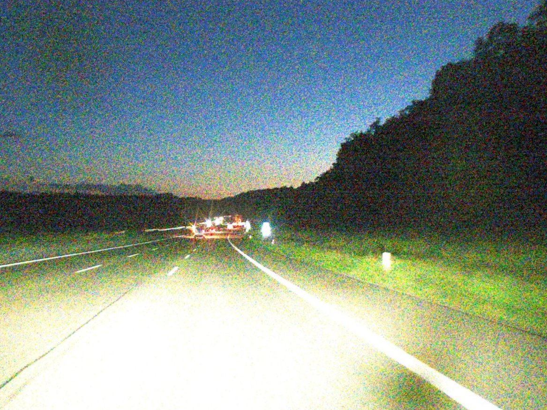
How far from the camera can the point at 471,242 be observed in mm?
28754

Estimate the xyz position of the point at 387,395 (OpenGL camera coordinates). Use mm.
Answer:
(1144, -1826, -7632)

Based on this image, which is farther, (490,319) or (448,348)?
(490,319)

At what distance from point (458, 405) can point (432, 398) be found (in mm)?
352

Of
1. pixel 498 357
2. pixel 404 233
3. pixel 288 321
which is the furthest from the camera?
pixel 404 233

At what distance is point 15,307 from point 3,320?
2137 mm

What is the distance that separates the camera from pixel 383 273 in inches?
1024

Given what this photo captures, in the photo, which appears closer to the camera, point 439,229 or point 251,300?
point 251,300

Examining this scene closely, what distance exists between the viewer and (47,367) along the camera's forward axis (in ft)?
28.0

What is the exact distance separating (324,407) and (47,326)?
696cm

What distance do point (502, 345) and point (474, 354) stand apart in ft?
3.79

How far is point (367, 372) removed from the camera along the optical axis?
8.91 m

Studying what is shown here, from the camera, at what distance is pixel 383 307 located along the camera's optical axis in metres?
17.2

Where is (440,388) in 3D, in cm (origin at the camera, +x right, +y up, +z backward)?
(175, -184, -802)

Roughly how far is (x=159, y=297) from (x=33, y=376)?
10277mm

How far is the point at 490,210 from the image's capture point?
31617 millimetres

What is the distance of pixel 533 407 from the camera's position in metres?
7.20

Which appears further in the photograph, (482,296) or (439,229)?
(439,229)

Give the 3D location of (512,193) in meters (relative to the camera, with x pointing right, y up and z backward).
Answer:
(9.82, 0.43, -32.06)

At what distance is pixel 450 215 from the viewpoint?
1305 inches

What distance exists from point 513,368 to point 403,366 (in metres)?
1.32

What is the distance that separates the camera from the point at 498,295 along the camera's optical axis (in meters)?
17.1

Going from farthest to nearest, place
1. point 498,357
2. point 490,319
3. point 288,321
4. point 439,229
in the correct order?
point 439,229, point 490,319, point 288,321, point 498,357
